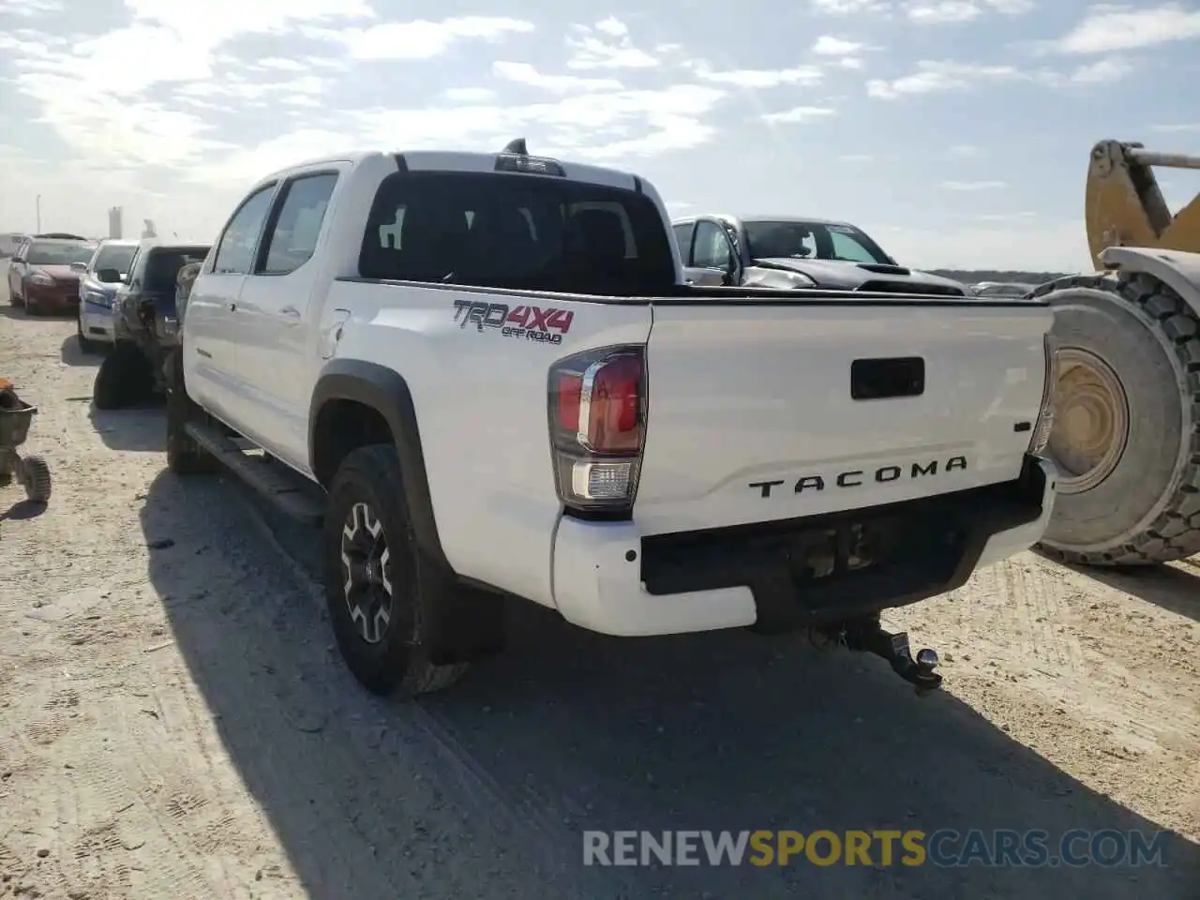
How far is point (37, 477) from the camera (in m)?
6.25
